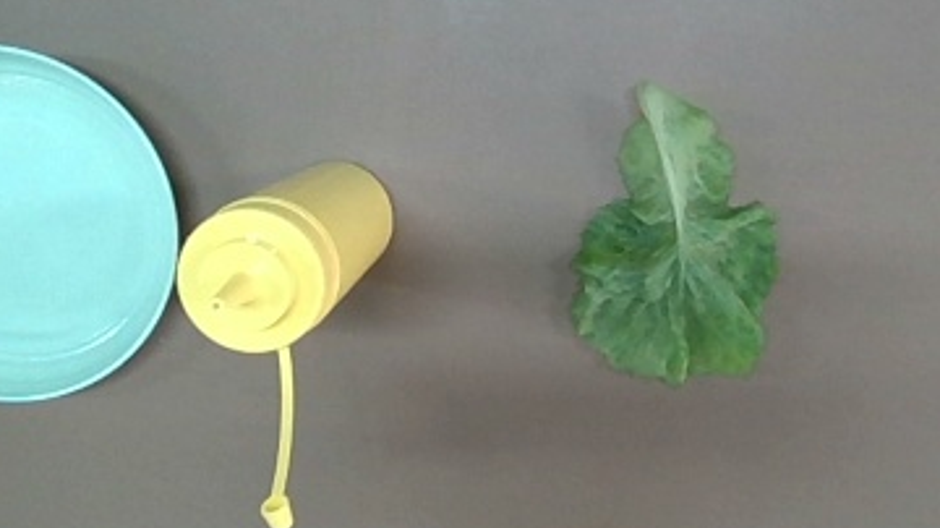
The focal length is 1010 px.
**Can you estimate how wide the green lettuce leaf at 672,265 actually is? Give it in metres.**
0.106 m.

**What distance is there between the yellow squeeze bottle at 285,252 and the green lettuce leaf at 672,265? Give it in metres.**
0.229 m.

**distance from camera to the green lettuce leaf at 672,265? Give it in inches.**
22.1 in.

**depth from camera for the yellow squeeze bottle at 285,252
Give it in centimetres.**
41.1 cm.

